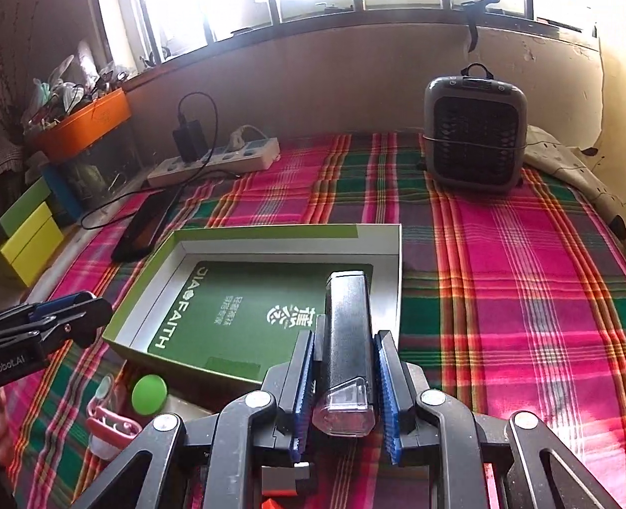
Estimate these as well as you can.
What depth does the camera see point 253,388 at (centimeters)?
around 17.6 centimeters
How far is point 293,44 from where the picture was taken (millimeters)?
around 428 millimeters
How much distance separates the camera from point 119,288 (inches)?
around 12.8 inches
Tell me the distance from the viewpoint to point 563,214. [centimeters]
around 26.9 centimeters
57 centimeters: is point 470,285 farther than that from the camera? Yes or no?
no
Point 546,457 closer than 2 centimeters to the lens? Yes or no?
no
